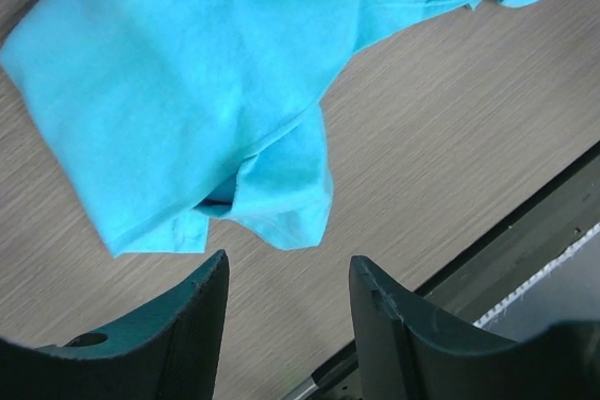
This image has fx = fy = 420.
Q: How far must you still advance to be level with the turquoise cloth near [173, 72]?
A: 6.1 cm
B: 10.6 cm
A: B
Q: Is the gripper's aim off the turquoise cloth near [173, 72] by no more than 2 cm?
A: No
B: Yes
A: A
